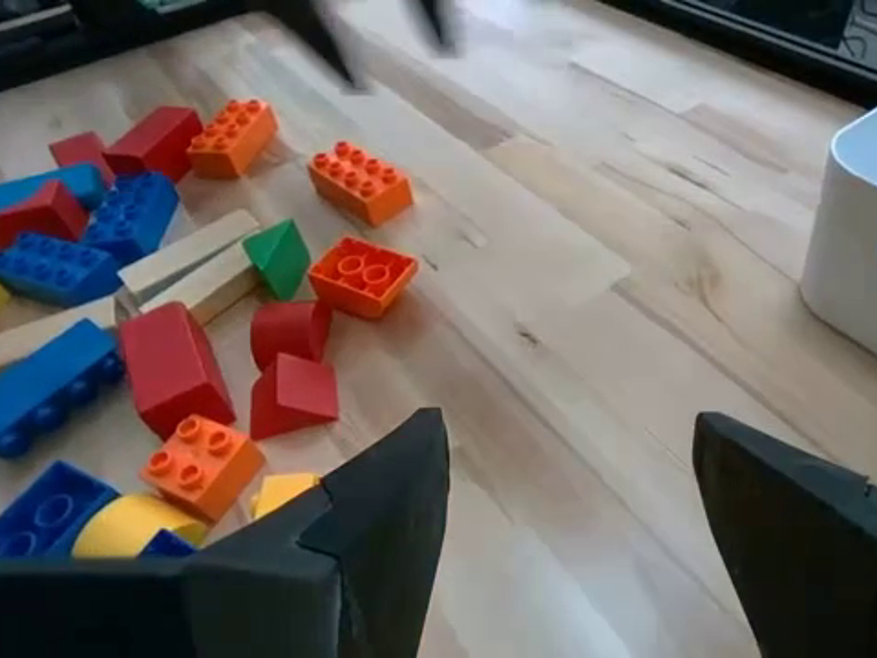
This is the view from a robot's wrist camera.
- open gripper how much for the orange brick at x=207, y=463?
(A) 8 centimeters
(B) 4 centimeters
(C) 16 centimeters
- (B) 4 centimeters
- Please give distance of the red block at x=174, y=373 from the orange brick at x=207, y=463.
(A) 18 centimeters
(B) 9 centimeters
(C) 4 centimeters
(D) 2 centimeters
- (C) 4 centimeters
